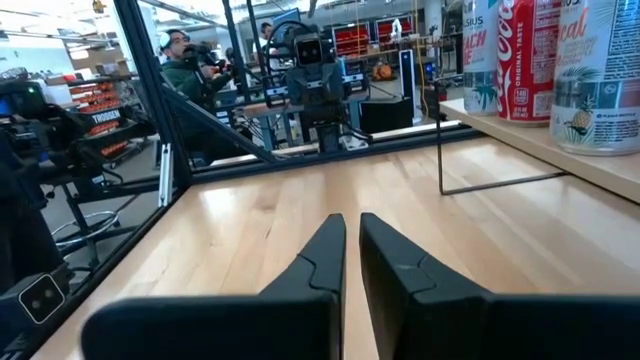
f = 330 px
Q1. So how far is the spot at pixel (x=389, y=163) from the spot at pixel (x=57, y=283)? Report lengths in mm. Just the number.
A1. 583

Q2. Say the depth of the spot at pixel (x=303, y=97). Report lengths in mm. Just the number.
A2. 544

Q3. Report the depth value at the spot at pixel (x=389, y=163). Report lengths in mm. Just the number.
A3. 696

